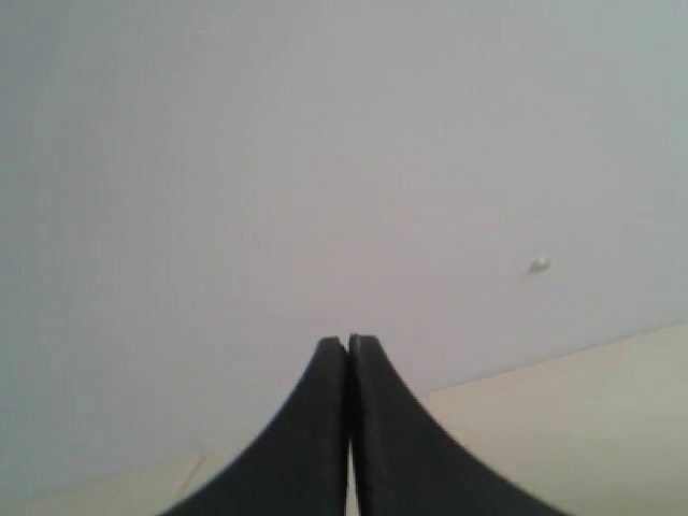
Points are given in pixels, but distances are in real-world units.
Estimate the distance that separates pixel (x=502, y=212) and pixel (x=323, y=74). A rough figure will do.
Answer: Approx. 28 centimetres.
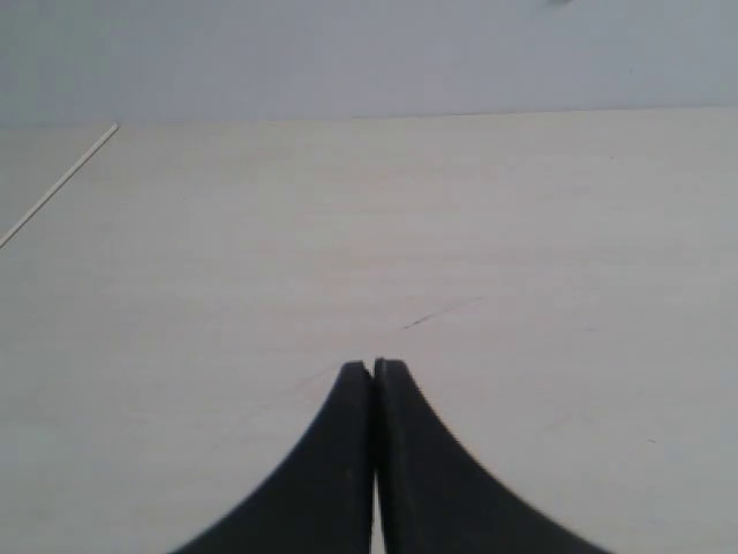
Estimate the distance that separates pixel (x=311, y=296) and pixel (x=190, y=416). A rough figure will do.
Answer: Approx. 12 centimetres.
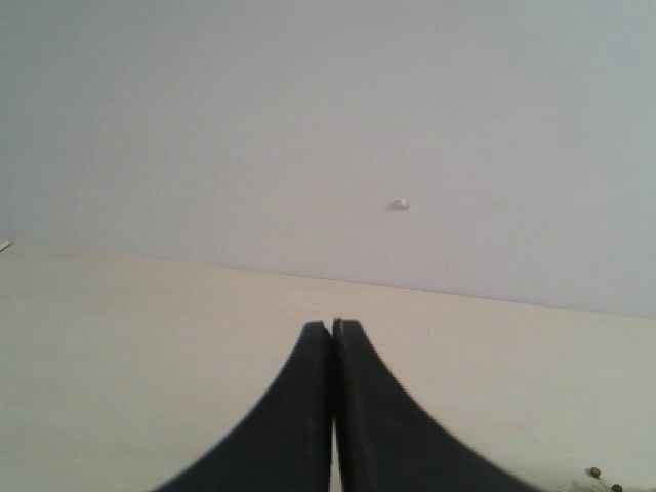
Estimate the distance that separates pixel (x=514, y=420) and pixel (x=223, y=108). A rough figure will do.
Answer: Approx. 47 centimetres.
